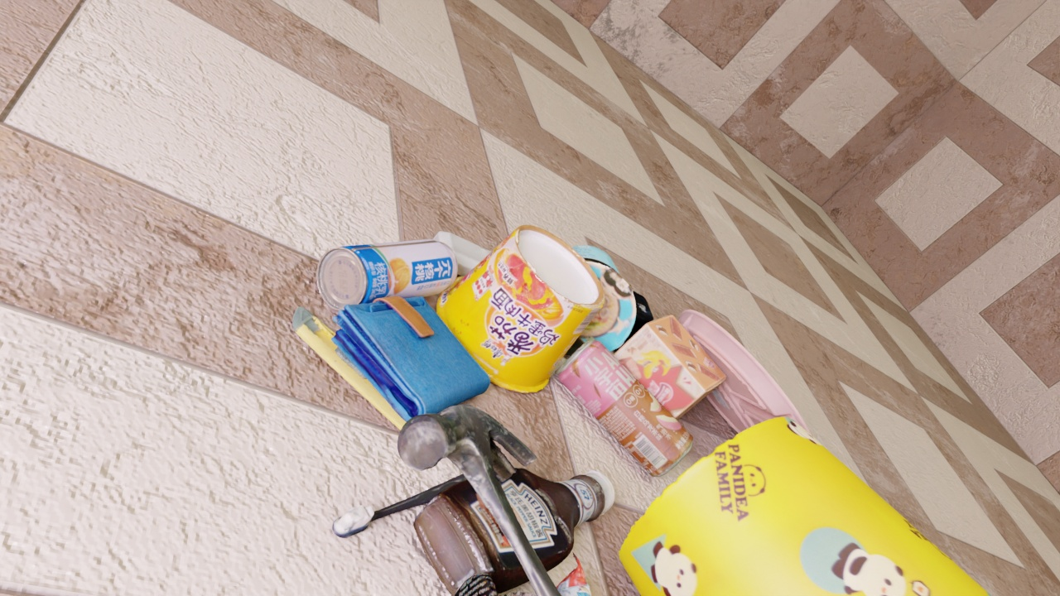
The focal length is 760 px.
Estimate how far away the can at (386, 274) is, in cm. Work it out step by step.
Opposite edges: (317, 282), (456, 260)
True size ≈ 12.4 cm
Apparent size = √((456 - 317)² + (282 - 260)²) = 141 px
Distance = focal length · true size / apparent size = 760 · 12.4 / 141 = 66.8 cm
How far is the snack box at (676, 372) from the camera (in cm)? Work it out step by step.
Opposite edges: (641, 328), (703, 397)
True size ≈ 10.1 cm
Apparent size = √((703 - 641)² + (397 - 328)²) = 93 px
Distance = focal length · true size / apparent size = 760 · 10.1 / 93 = 82.5 cm
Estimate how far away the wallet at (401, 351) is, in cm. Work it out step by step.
Opposite edges: (361, 303), (451, 406)
True size ≈ 11.0 cm
Apparent size = √((451 - 361)² + (406 - 303)²) = 137 px
Distance = focal length · true size / apparent size = 760 · 11.0 / 137 = 61.0 cm
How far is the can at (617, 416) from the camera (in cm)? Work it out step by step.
Opposite edges: (572, 354), (678, 461)
True size ≈ 15.2 cm
Apparent size = √((678 - 572)² + (461 - 354)²) = 151 px
Distance = focal length · true size / apparent size = 760 · 15.2 / 151 = 76.5 cm
